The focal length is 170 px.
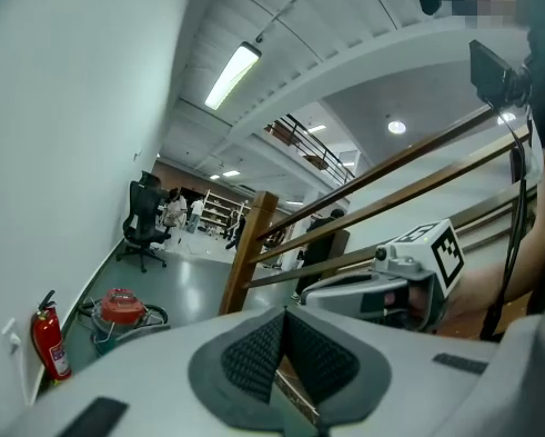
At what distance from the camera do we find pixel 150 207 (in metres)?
1.74

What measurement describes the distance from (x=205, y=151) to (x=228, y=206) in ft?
6.60

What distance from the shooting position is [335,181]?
4948 mm

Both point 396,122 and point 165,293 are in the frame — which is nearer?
point 165,293

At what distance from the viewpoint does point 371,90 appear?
278.1cm

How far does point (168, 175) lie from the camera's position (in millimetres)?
5136

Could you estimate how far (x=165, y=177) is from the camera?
5108mm

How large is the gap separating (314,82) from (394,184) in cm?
162.7

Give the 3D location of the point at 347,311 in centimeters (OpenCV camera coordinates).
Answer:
(6.6, 8.3, 12.8)

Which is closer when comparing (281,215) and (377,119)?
(377,119)

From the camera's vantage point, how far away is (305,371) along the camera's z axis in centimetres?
7.4

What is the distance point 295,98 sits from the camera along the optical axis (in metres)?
1.70

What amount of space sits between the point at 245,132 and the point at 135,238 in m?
2.33

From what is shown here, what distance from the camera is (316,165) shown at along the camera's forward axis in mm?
4526

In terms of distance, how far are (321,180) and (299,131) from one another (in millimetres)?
1392

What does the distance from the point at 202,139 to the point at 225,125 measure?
1.40 m

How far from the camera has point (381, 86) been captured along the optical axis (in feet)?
8.44

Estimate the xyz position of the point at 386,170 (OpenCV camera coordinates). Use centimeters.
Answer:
(57.0, -24.6, 72.5)

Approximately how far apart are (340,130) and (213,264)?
15.910ft

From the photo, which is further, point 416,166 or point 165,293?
point 416,166

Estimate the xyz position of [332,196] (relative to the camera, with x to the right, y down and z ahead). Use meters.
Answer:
(0.341, -0.129, 0.919)

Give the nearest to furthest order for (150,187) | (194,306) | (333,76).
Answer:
(333,76), (194,306), (150,187)

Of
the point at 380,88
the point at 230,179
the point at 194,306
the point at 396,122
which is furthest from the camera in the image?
the point at 230,179
